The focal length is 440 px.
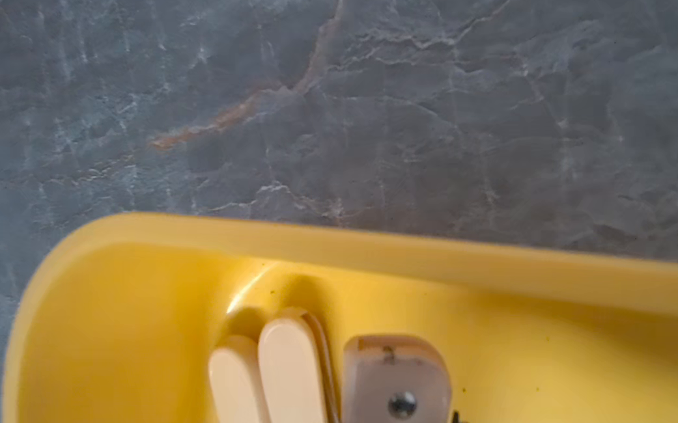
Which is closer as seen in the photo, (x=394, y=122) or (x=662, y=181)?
(x=662, y=181)

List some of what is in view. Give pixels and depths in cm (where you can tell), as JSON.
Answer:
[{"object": "yellow box", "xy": [504, 256]}, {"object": "peach-pink fruit knife", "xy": [396, 386], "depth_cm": 8.1}]

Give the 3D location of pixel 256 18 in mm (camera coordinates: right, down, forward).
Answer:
(-28, -63, 156)

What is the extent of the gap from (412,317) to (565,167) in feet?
0.19

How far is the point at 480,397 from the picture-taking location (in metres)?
0.12

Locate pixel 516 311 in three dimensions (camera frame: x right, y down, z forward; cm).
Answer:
(4.9, 2.5, 11.6)

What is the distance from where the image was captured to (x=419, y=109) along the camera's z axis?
130 mm

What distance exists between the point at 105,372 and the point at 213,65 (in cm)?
10.1

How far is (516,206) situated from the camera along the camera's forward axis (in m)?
0.12

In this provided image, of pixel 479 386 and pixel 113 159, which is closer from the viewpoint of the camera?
pixel 479 386

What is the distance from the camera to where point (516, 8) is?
11.5cm

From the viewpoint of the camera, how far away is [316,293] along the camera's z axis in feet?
0.48

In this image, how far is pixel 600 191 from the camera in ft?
0.35

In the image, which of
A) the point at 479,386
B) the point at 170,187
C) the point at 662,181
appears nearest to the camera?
the point at 662,181

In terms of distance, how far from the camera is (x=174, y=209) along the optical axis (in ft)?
0.59

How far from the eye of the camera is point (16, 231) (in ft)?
0.75

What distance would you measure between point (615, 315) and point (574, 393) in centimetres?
2.2

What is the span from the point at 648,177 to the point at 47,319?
0.15 m
